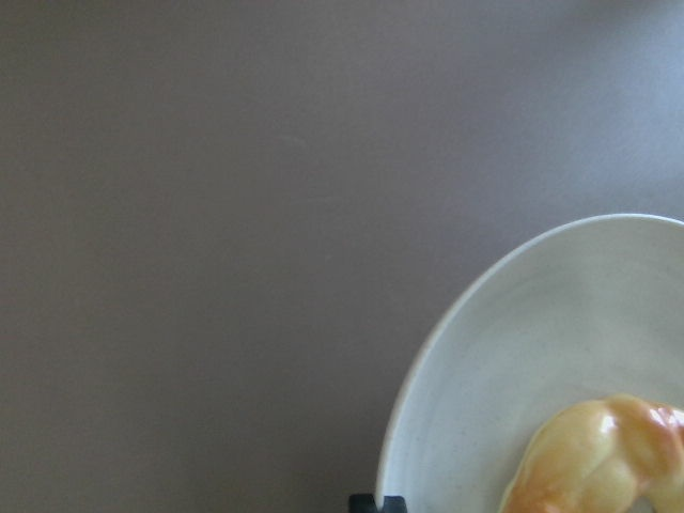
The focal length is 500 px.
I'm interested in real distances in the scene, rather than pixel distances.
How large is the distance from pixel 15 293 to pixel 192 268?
58 mm

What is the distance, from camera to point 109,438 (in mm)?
166

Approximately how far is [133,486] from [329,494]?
0.068 m

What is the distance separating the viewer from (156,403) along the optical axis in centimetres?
17.3

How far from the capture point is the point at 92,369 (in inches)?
6.65

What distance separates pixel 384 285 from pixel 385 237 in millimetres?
20

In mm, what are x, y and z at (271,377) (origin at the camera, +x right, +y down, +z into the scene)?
(-26, 44, 185)

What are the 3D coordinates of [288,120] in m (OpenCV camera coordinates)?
(-0.023, -0.058, 0.207)

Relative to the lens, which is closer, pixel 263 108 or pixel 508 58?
pixel 263 108

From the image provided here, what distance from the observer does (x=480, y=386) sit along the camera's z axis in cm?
18.5

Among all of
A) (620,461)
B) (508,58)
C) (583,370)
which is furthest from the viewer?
(508,58)

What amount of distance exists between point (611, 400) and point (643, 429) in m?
0.015

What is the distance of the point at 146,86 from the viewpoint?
0.631 feet

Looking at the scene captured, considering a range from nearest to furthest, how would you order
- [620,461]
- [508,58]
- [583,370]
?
[620,461] → [583,370] → [508,58]

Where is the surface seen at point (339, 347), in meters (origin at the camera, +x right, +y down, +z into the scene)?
(-0.001, 0.034, 0.194)

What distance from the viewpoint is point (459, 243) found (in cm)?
21.8

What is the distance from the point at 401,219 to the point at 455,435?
88mm

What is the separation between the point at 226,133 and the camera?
0.198 meters

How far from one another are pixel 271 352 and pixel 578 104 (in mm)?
198

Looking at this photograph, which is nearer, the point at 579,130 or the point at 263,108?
the point at 263,108

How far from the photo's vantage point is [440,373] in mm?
180

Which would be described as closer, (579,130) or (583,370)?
(583,370)

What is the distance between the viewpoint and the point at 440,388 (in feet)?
0.593
